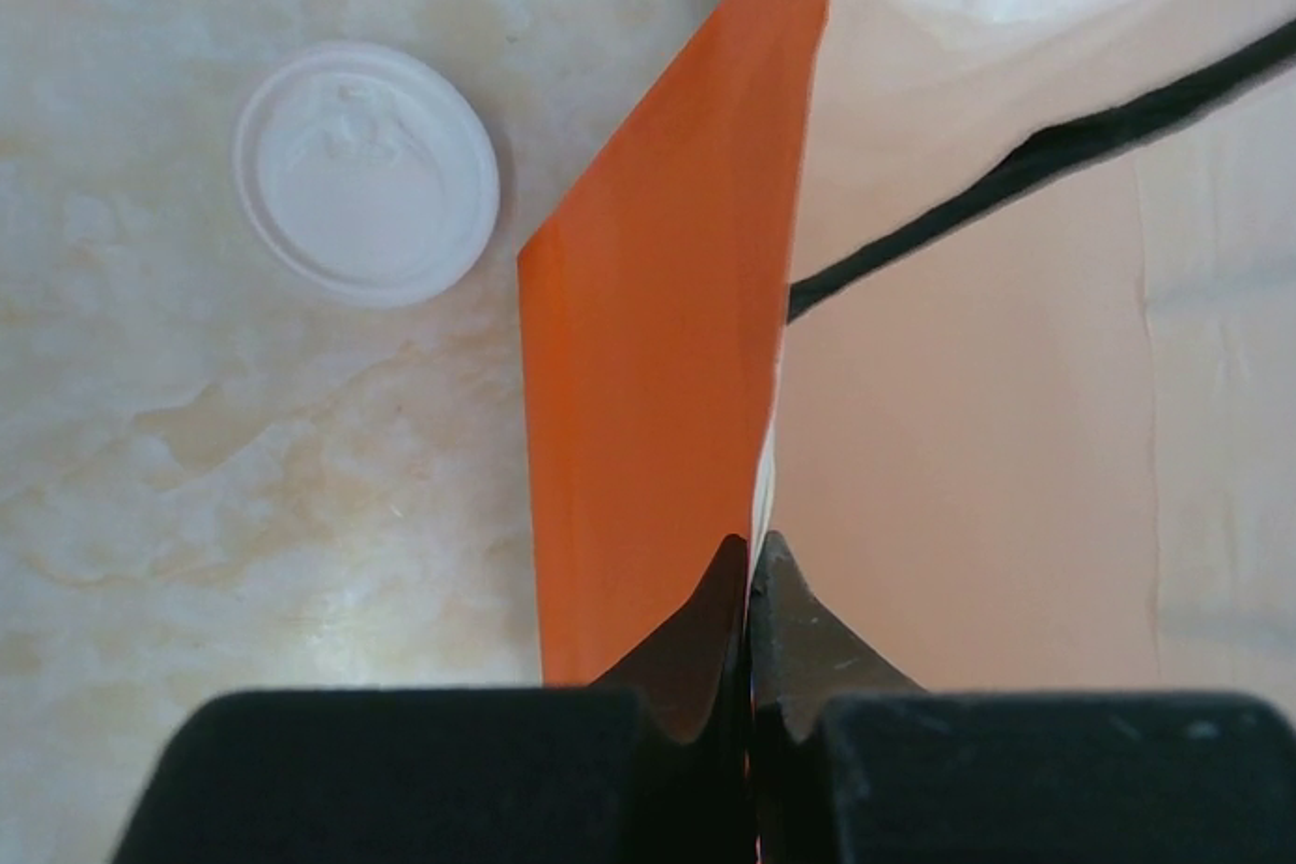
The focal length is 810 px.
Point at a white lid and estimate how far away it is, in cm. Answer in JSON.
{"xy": [363, 146], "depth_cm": 30.0}
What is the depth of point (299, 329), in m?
0.314
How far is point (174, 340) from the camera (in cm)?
29.4
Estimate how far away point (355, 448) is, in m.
0.328
